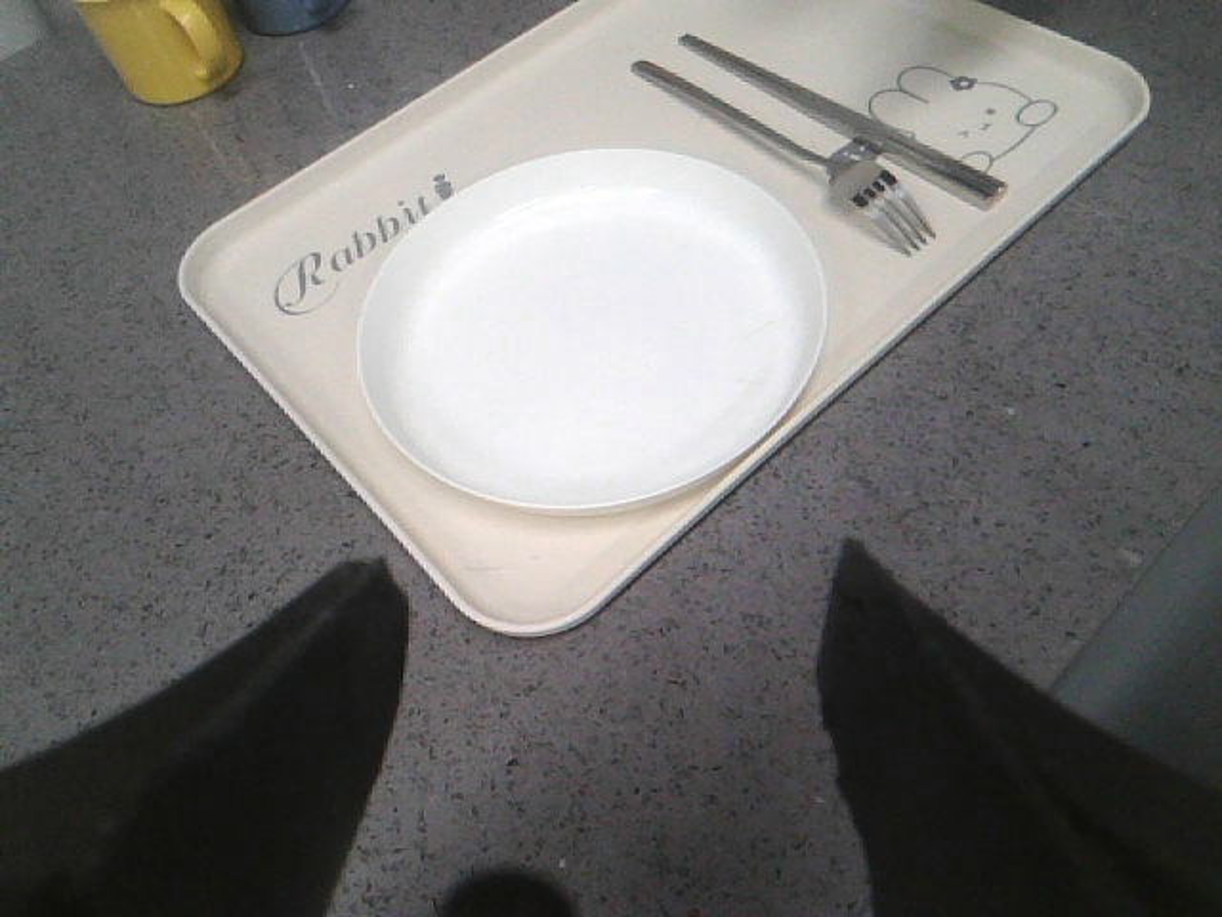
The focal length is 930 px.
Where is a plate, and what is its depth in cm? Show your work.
Position in the image: (592, 329)
Edge pixels: (359, 331), (823, 331)
Size in pixels = 823 − 359 = 464 px
Actual size ≈ 18.1 cm
Depth = focal length × actual size / size in pixels = 930 × 18.1 / 464 = 36.3 cm
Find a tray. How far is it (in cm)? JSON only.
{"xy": [277, 276], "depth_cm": 42.5}
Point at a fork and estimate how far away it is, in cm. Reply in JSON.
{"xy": [863, 190], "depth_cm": 39.1}
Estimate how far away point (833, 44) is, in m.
0.474
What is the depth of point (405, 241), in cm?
39.7
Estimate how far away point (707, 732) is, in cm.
28.8
